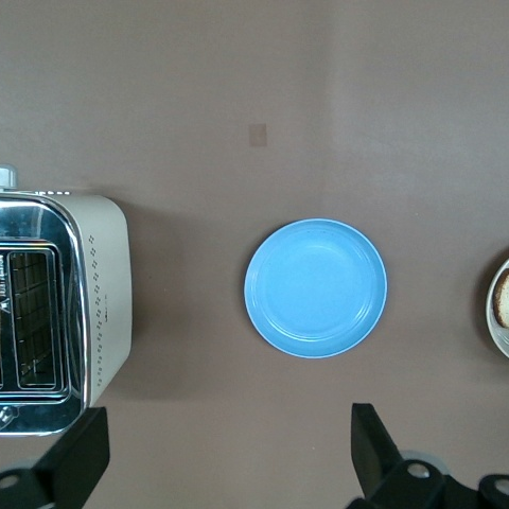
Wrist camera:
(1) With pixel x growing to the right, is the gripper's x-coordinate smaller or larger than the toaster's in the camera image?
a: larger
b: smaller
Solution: a
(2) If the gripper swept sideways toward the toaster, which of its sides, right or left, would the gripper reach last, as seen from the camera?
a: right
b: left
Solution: b
